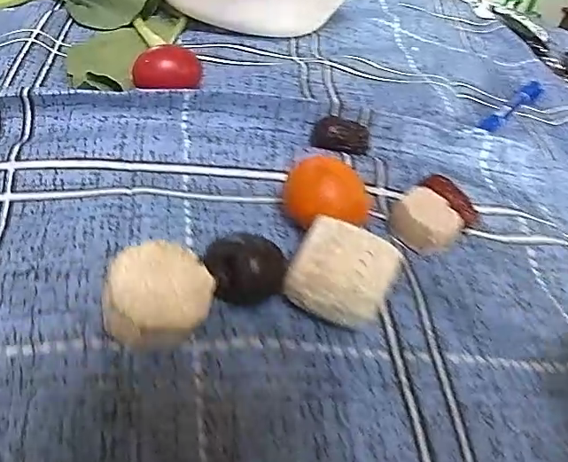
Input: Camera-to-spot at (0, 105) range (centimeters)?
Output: about 22.1 cm
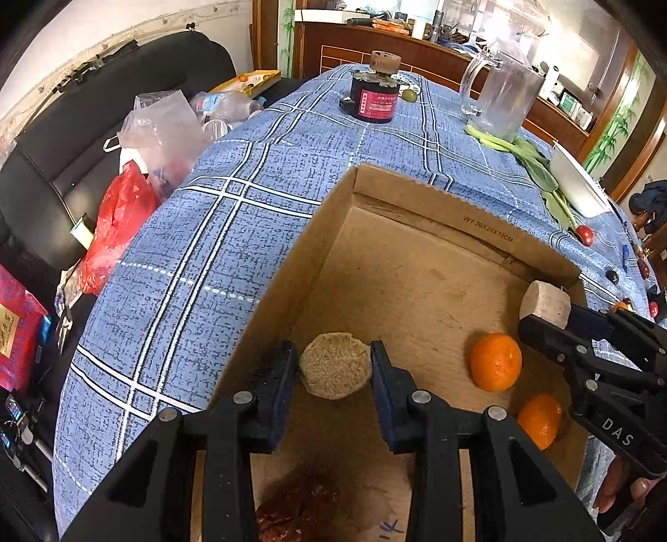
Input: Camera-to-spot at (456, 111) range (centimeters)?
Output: about 32.3 cm
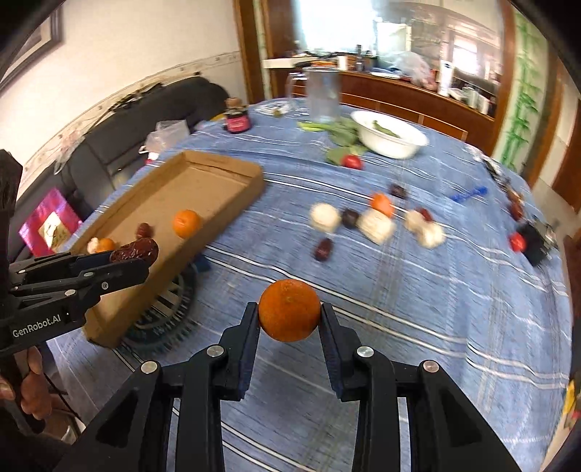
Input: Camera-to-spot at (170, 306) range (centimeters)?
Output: about 21.0 cm
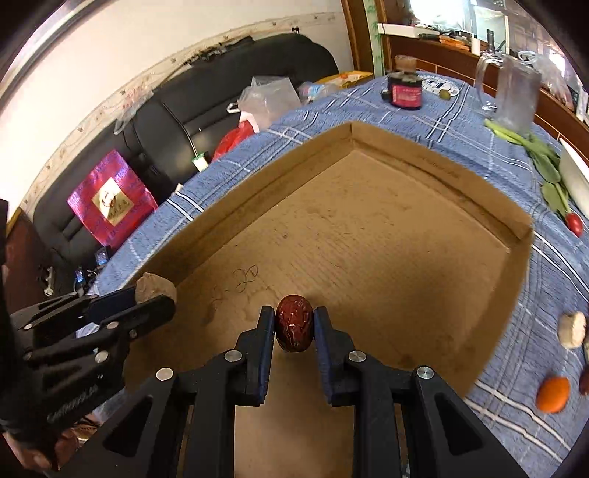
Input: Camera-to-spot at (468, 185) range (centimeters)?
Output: about 13.7 cm
